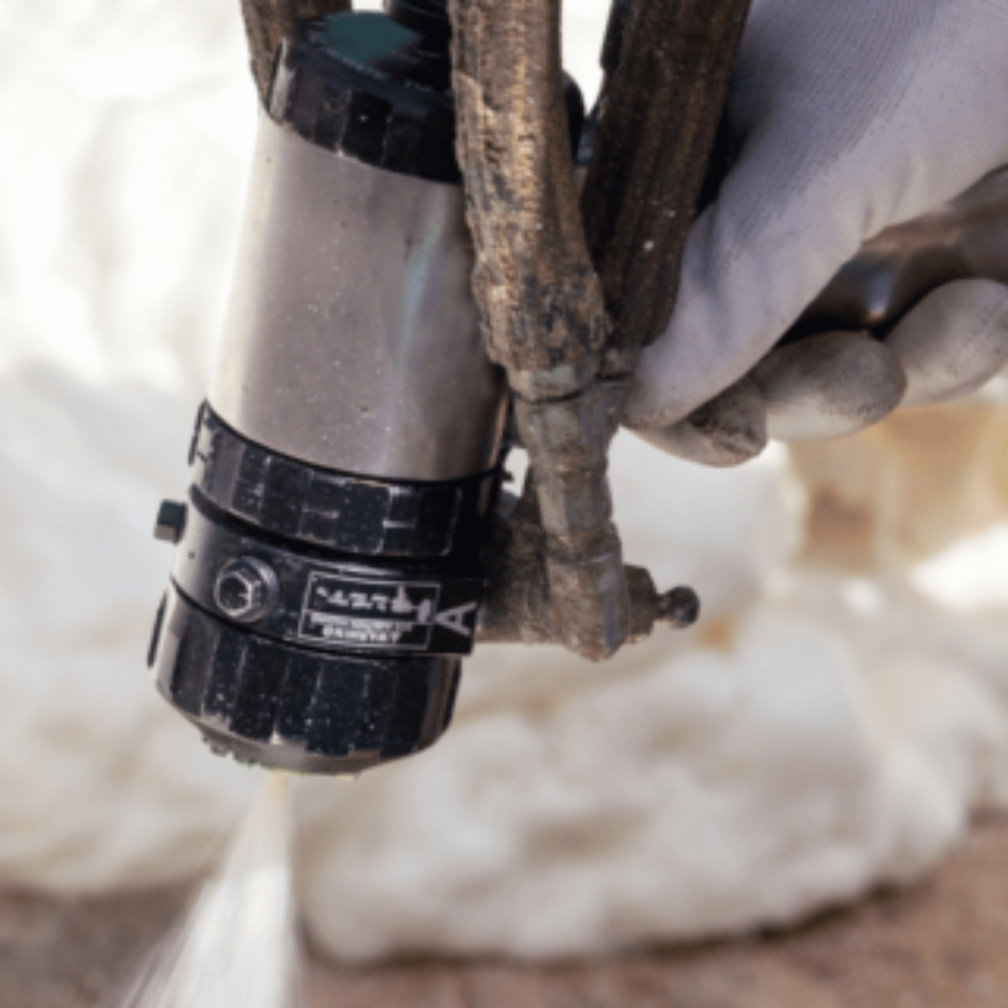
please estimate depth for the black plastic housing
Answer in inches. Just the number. 24.6
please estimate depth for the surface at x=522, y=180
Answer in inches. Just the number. 22.5
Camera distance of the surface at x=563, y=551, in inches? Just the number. 24.6
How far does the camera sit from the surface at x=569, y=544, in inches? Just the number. 24.5
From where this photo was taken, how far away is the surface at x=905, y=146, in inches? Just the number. 26.0
